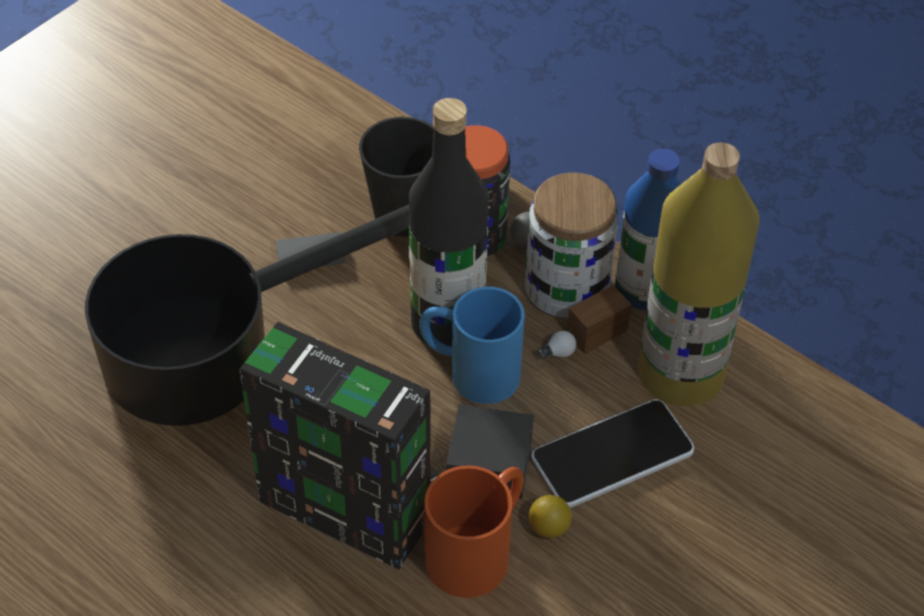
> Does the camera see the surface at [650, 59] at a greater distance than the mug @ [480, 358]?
Yes
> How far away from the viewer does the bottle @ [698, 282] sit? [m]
The depth is 1.52 m.
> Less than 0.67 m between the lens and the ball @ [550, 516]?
No
